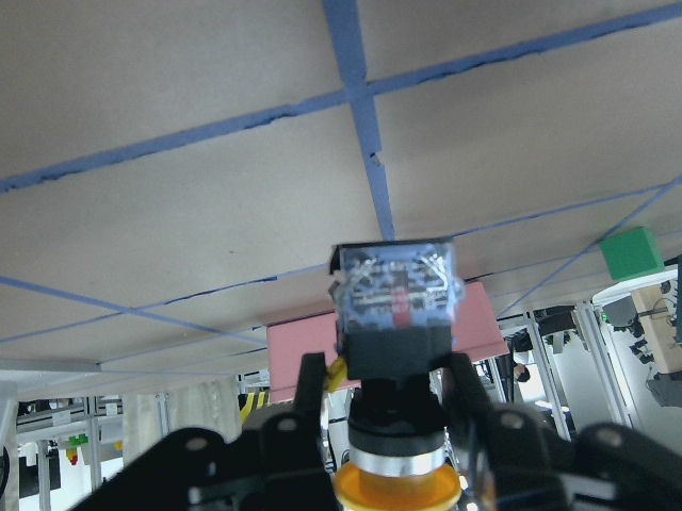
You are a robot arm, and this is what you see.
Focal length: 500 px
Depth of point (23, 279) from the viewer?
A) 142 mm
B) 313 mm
B
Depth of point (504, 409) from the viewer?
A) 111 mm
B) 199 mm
A
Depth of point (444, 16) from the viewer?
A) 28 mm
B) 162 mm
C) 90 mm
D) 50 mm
B
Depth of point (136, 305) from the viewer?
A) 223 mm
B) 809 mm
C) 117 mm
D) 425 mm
D
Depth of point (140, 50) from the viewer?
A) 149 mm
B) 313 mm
A
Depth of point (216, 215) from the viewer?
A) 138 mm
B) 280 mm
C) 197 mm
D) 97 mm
B
